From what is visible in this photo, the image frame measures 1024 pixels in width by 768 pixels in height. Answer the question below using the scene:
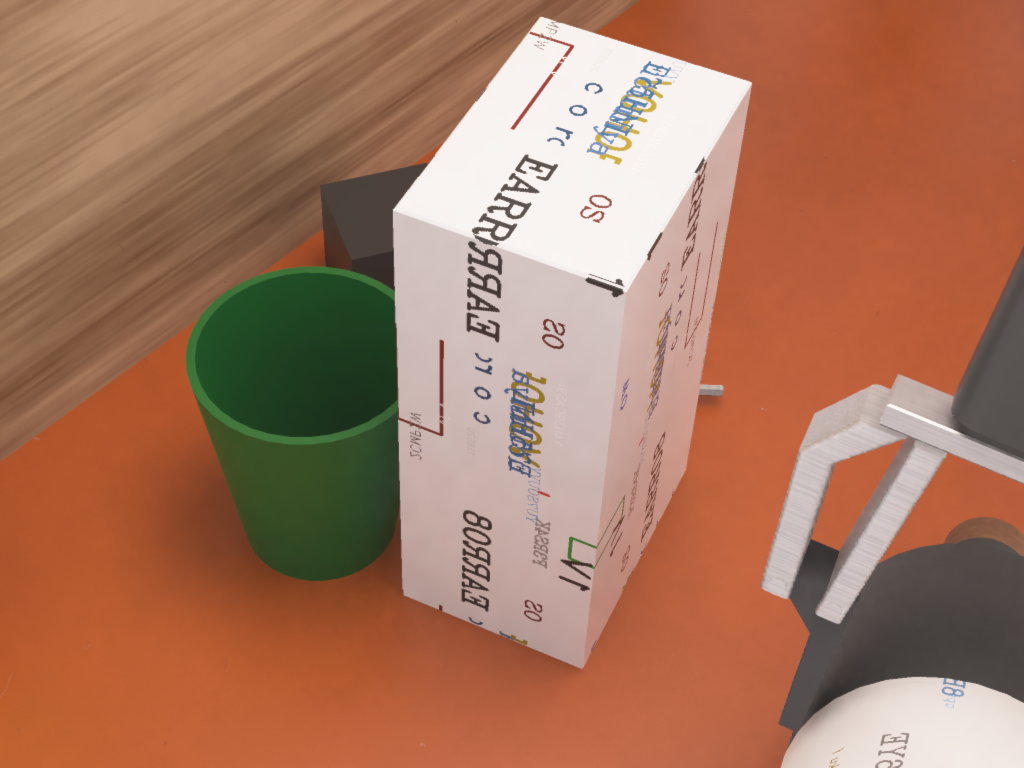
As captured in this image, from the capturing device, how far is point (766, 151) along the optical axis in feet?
2.524

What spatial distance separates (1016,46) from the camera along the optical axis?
0.825m

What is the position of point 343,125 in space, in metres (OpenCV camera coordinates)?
(-0.068, -0.104, 0.700)

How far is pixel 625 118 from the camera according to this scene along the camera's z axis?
49.8 centimetres

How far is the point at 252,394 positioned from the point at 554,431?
0.470 ft

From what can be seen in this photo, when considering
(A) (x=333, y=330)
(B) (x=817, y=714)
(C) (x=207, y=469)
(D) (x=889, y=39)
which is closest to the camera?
(B) (x=817, y=714)

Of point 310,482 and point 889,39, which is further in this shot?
point 889,39

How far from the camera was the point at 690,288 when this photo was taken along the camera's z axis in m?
0.533

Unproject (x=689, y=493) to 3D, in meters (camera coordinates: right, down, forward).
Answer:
(0.065, 0.040, 0.642)

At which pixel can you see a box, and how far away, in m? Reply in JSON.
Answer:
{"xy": [557, 329], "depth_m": 0.475}

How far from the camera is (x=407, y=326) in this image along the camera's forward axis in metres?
0.503

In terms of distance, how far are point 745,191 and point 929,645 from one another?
12.76 inches

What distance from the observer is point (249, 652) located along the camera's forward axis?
0.590 meters

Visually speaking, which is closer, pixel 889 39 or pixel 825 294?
pixel 825 294

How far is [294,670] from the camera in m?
0.586

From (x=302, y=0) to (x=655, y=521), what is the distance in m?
0.229

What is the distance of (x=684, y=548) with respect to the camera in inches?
24.60

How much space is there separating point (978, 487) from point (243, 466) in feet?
0.900
